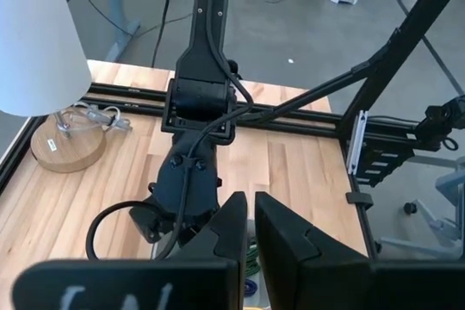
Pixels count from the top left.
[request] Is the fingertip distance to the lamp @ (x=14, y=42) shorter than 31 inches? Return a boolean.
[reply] True
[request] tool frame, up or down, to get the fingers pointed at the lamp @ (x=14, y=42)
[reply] Up
